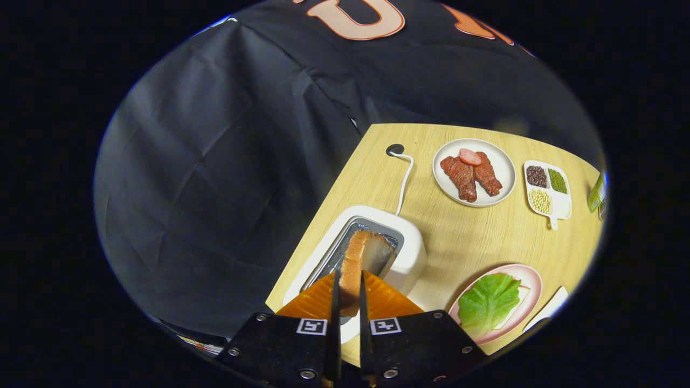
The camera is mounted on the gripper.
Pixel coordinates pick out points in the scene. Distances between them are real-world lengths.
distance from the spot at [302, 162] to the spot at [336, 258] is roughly 32.0 inches
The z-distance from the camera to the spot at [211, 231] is 22.4 inches.
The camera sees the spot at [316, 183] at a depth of 40.4 inches.
